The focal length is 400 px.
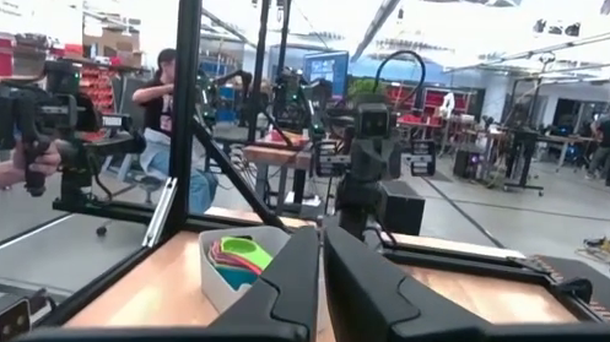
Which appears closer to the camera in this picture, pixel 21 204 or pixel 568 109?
pixel 21 204

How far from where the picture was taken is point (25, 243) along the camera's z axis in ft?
8.50

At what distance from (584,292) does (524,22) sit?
17.600 feet

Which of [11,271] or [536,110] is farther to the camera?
[536,110]

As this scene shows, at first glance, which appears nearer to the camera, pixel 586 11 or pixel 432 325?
pixel 432 325

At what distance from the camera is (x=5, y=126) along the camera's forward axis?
0.74 metres

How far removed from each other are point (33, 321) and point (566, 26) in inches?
242.10

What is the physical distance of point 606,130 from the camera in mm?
5273

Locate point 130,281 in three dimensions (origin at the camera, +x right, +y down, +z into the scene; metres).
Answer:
(-0.263, 0.167, 0.579)

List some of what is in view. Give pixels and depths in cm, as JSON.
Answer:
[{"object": "green cup", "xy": [243, 251], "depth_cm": 57.7}]

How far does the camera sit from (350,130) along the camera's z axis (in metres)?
0.66

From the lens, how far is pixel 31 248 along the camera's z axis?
254.4 centimetres

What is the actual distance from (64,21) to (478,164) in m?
5.50

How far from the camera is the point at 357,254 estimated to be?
0.09 m

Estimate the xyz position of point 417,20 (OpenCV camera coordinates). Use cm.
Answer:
(142.2, -191.0, 515.3)

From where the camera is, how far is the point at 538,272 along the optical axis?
0.77 meters

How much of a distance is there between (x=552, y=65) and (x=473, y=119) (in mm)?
1189

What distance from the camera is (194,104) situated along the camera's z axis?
2.549ft
